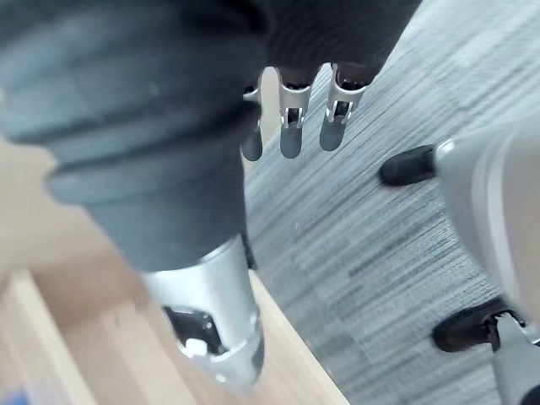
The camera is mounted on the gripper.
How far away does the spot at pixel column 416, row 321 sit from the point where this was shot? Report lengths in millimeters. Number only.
558

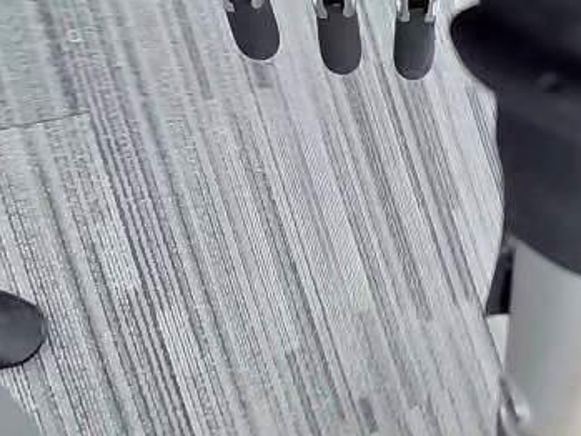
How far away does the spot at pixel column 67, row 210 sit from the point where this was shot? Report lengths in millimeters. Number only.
571

